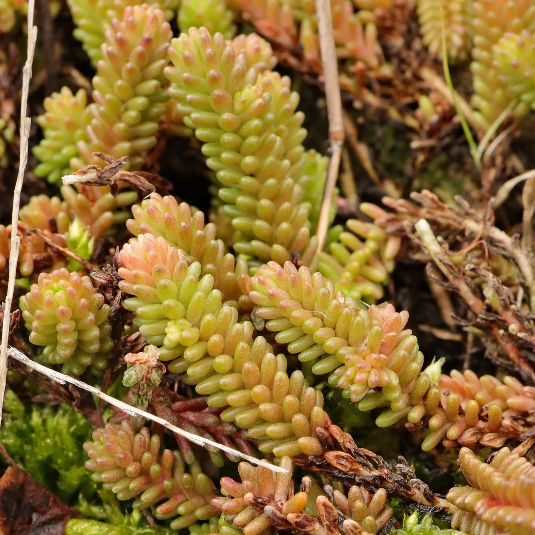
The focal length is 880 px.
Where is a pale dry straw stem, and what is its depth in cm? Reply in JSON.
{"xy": [135, 411], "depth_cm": 9.0}
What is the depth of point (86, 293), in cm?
9.4
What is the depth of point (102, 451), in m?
0.093
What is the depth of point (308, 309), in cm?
9.4
